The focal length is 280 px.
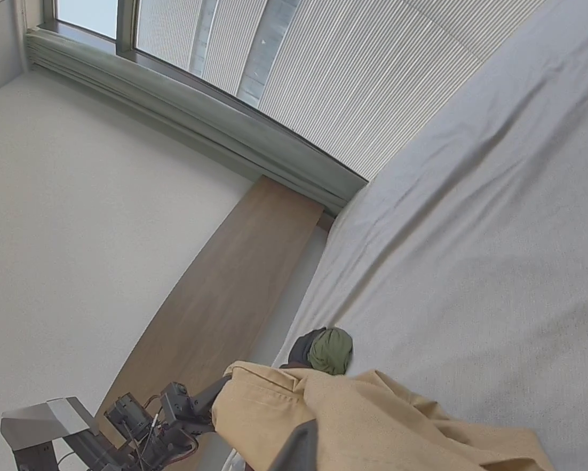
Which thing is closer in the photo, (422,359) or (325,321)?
(422,359)

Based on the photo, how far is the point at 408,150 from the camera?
38.23 inches

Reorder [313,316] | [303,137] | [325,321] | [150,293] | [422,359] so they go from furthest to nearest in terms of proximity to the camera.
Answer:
1. [303,137]
2. [150,293]
3. [313,316]
4. [325,321]
5. [422,359]

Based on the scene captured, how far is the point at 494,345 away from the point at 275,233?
3.830 ft

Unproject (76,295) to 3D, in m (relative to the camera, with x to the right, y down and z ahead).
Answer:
(-0.887, 0.209, 0.943)

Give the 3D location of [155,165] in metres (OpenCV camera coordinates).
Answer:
(-0.745, -0.390, 1.420)

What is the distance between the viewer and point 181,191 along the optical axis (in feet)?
4.552

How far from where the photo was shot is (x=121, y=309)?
3.215 ft

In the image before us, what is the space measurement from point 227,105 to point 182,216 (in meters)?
0.581

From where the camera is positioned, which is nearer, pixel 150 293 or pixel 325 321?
pixel 325 321

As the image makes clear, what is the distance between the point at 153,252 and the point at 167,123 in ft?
2.484

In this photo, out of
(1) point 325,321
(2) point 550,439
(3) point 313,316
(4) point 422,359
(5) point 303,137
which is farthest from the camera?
(5) point 303,137

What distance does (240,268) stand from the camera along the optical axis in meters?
1.190

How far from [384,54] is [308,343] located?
3.646 feet

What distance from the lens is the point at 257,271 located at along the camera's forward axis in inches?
47.52

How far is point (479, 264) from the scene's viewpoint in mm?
309

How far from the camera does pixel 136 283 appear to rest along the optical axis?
3.468ft

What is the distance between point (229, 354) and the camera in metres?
0.967

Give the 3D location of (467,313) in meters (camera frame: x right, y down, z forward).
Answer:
(0.207, 0.089, 0.282)

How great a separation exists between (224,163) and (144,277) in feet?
2.542

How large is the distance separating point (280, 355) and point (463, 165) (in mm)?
810

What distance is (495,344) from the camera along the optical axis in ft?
0.717

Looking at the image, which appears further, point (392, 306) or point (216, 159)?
point (216, 159)
